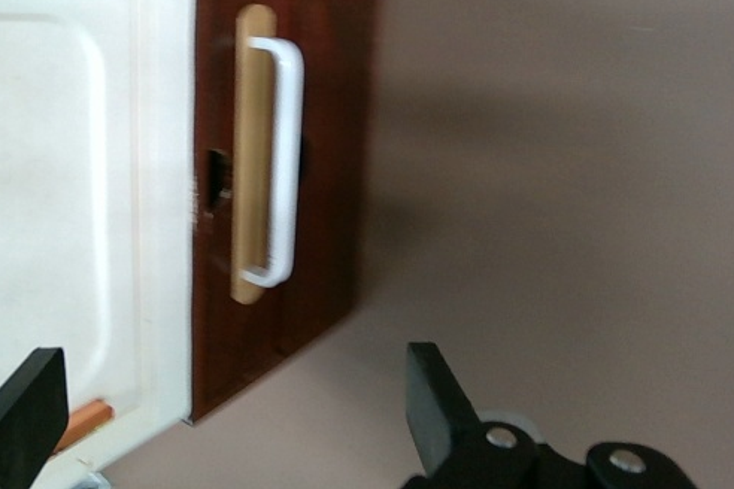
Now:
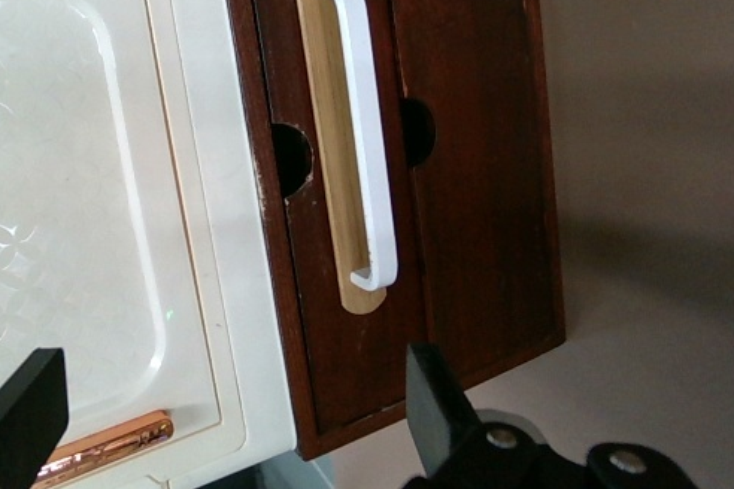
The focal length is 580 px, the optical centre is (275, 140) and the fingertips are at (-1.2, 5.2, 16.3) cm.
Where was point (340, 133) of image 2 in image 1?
[253, 159]
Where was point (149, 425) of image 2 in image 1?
[96, 414]
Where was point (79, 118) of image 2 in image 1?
[65, 141]
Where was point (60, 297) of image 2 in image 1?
[28, 306]
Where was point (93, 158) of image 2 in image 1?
[71, 178]
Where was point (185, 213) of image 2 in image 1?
[137, 226]
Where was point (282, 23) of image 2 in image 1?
[225, 66]
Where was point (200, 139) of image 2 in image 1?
[158, 161]
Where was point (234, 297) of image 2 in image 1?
[163, 296]
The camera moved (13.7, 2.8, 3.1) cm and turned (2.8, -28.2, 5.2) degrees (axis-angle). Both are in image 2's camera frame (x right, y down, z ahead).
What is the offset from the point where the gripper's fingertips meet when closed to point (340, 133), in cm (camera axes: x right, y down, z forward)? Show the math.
Match in image 1: (253, 159)
Lens distortion: small
Corrected for the turn = (253, 159) rotated by (-2.8, 28.2, -5.2) degrees = (562, 180)
Disparity in x = 562 - 340 = 222 px
Pixels from centre = 562 - 275 = 287 px
Depth = (focal length * move right - pixels from centre * move ahead) / disparity = (580 * 13.7 - 287 * 3.1) / 222 = (7946 - 889.7) / 222 = 7056.3 / 222 = 31.8 cm
Right of the camera = (x - centre x) * depth / focal length = (340 - 275) * 31.8 / 580 = 3.6 cm
Down from the camera = (y - centre y) * depth / focal length = (133 - 140) * 31.8 / 580 = -0.4 cm
Offset = (right, down, depth) - fingertips = (3.6, -0.4, 31.8) - (-1.2, 5.2, 16.3) = (4.8, -5.6, 15.5) cm
Between the fingers? no
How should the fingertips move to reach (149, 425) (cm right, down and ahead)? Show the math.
Match in image 1: (96, 414)
Lens distortion: small
Corrected for the turn = (96, 414) rotated by (-2.8, 28.2, -5.2) degrees = (414, 447)
Disparity in x = 414 - 149 = 265 px
Pixels from centre = 414 - 275 = 139 px
Depth = (focal length * move right - pixels from centre * move ahead) / disparity = (580 * 13.7 - 139 * 3.1) / 265 = (7946 - 430.9) / 265 = 7515.1 / 265 = 28.4 cm
Right of the camera = (x - centre x) * depth / focal length = (149 - 275) * 28.4 / 580 = -6.2 cm
Down from the camera = (y - centre y) * depth / focal length = (425 - 140) * 28.4 / 580 = 14.0 cm
Offset = (right, down, depth) - fingertips = (-6.2, 14.0, 28.4) - (-1.2, 5.2, 16.3) = (-5.0, 8.8, 12.1) cm
Between the fingers? no
